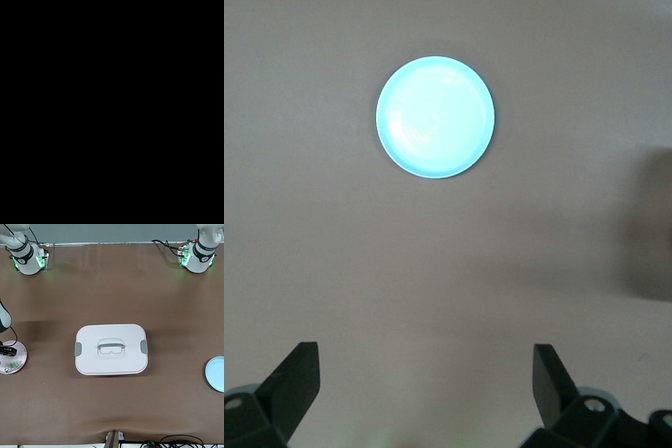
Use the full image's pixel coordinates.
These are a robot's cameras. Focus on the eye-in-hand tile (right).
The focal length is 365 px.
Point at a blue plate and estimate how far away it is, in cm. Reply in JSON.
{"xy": [435, 118], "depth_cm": 58.1}
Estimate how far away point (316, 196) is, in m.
0.615
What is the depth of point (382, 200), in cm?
61.3
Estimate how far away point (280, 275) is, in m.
0.640
